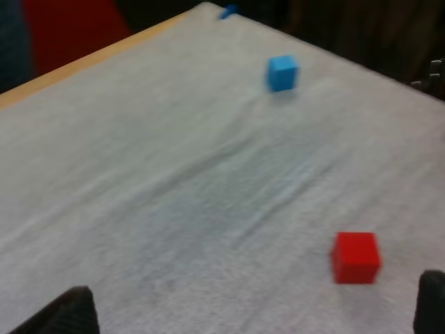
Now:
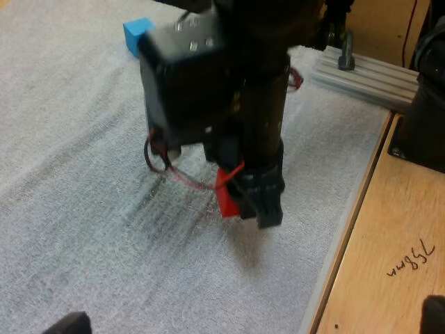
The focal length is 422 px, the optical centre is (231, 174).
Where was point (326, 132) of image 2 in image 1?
out of view
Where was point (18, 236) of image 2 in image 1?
[137, 237]
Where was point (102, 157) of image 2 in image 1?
[223, 180]
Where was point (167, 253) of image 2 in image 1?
[270, 285]
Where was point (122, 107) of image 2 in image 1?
[249, 136]
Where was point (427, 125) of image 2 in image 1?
out of view
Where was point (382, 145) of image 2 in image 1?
out of view
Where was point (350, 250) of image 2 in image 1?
out of view
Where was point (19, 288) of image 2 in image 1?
[130, 285]
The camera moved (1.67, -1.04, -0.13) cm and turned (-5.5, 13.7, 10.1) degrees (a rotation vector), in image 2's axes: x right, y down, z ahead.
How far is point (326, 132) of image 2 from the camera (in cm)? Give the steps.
Same point in image 1: out of view, so can't triangulate
Estimated depth ≈ 55.0 cm
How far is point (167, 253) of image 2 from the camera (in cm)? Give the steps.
Same point in image 1: (270, 285)
Lens distortion: small
Corrected for the turn = (270, 285) rotated by (5.5, -13.7, -10.1) degrees = (184, 243)
Shift in x = 184 - 167 = 17 px
Pixels from centre = 184 - 231 = -47 px
Depth = (focal length * move right - pixels from centre * move ahead) / shift = (422 * 1.67 - (-47) * (-0.13)) / 17 = (704.74 - 6.11) / 17 = 698.63 / 17 = 41.1 cm
